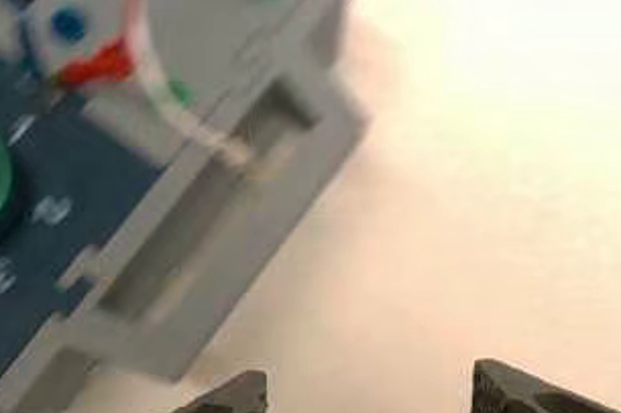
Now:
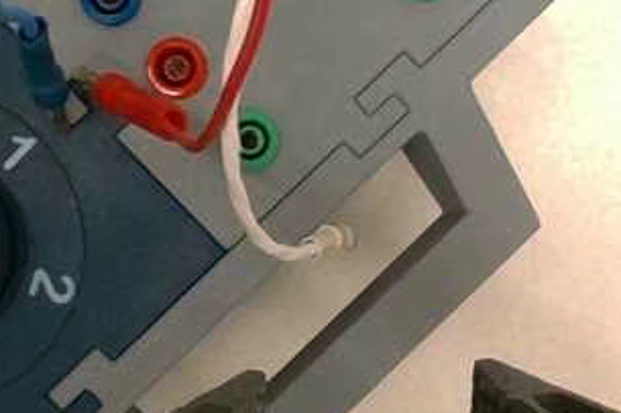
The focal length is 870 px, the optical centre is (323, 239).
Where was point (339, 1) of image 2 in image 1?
[213, 5]
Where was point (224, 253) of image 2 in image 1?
[163, 170]
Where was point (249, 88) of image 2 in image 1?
[164, 66]
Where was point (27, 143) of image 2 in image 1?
[28, 120]
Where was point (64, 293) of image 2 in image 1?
[63, 210]
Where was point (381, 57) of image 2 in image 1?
[246, 34]
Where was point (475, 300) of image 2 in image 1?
[371, 237]
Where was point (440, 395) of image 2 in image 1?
[359, 312]
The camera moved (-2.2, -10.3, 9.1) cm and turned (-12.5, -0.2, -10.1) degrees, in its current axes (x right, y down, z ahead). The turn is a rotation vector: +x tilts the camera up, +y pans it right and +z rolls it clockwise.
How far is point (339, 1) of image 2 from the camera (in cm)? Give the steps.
In image 1: (213, 5)
Lens distortion: small
With the camera's turn undone = (213, 5) rotated by (12.5, 0.2, 10.1) degrees = (271, -231)
Disparity in y = -231 − 1 = -232 px
Pixels from centre = -231 − 239 = -470 px
Depth = (focal length × move down − pixels from centre × move ahead) ÷ disparity = (870 × (-10.3) − (-470) × 9.1) ÷ (-232) = (-8961 − (-4277)) ÷ (-232) = -4684 ÷ (-232) = 20.2 cm
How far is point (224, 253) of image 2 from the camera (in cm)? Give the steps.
In image 1: (163, 170)
Lens distortion: small
With the camera's turn undone = (163, 170) rotated by (12.5, 0.2, 10.1) degrees = (191, -55)
Disparity in y = -55 − 253 = -308 px
Pixels from centre = -55 − 239 = -294 px
Depth = (focal length × move down − pixels from centre × move ahead) ÷ disparity = (870 × (-10.3) − (-294) × 9.1) ÷ (-308) = (-8961 − (-2675.4)) ÷ (-308) = -6285.6 ÷ (-308) = 20.4 cm
